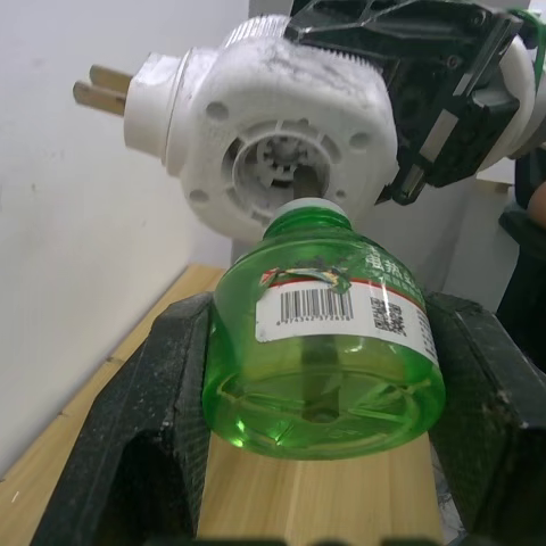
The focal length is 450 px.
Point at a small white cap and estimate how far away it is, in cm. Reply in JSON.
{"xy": [152, 88], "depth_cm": 10.6}
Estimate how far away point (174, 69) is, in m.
0.108
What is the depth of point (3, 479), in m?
0.291
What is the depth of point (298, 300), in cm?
6.8
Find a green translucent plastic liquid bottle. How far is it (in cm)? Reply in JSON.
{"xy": [322, 372], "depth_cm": 6.4}
